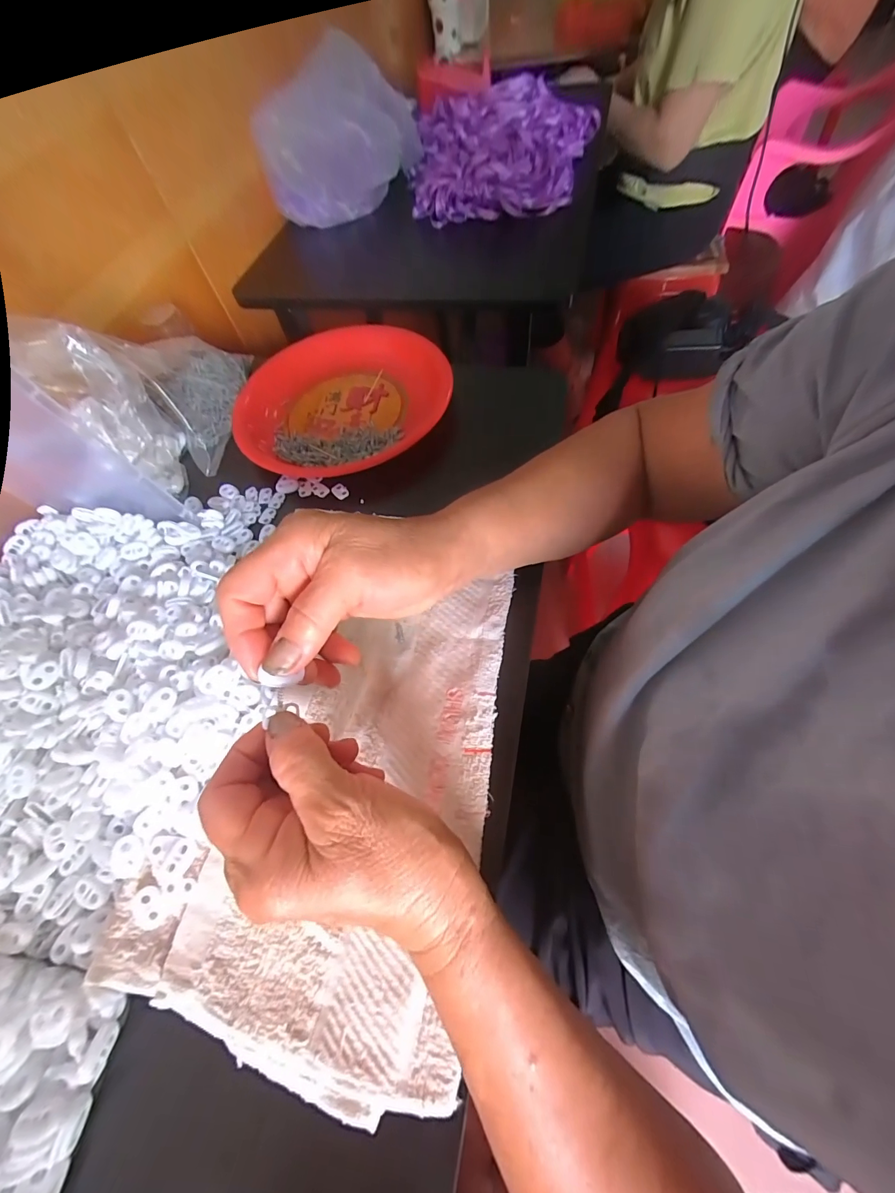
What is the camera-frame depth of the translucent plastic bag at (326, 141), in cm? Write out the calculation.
Opposite edges: (395, 88), (282, 213)
Physical size across the line of sight ≈ 23.8 cm
Apparent size = √((395 - 282)² + (213 - 88)²) = 169 px
Focal length ≈ 420 px
Distance from the camera = focal length · physical size / apparent size = 420 · 23.8 / 169 = 59.1 cm
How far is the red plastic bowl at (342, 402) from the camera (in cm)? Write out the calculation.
Opposite edges: (232, 432), (453, 370)
Physical size across the line of sight ≈ 24.1 cm
Apparent size = √((453 - 232)² + (432 - 370)²) = 230 px
Distance from the camera = focal length · physical size / apparent size = 420 · 24.1 / 230 = 44.0 cm
